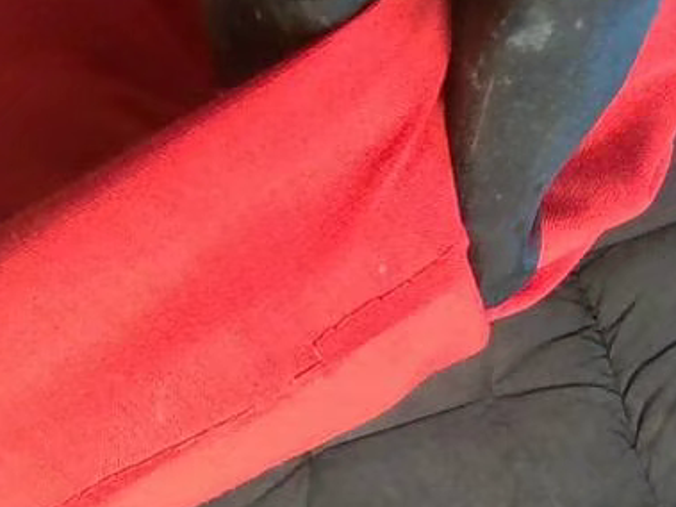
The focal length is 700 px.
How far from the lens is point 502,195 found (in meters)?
0.068

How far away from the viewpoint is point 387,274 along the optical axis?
0.223ft

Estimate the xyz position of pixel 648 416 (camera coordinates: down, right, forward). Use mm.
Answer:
(194, 368, 827)

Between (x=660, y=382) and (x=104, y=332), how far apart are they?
88.1 centimetres

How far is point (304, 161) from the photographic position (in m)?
0.059

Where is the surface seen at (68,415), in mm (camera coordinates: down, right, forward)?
(15, -25, 64)

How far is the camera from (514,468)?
2.668 ft

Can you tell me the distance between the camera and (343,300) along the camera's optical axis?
0.068 metres

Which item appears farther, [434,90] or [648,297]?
[648,297]

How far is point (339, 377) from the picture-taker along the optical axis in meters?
0.074

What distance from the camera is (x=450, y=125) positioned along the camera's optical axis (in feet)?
0.208

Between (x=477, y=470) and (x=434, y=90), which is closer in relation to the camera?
(x=434, y=90)

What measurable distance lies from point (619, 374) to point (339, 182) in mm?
869

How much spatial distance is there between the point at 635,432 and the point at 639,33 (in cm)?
87.0

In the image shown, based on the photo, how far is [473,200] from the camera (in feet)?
0.225

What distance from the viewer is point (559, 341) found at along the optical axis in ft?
2.795

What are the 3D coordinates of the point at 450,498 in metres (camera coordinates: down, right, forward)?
(0.287, 0.131, 0.807)

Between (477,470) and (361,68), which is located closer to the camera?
(361,68)

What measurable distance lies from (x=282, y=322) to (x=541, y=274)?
0.165ft

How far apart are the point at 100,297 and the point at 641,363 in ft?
2.885

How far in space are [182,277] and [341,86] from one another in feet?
0.068
